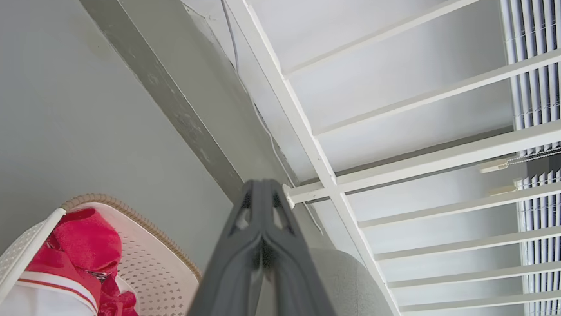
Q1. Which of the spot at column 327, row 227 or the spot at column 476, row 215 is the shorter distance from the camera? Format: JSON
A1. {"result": "spot at column 476, row 215"}

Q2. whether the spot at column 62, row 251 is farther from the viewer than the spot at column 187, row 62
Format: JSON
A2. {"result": false}

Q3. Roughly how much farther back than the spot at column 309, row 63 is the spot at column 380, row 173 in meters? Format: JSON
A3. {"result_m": 0.176}

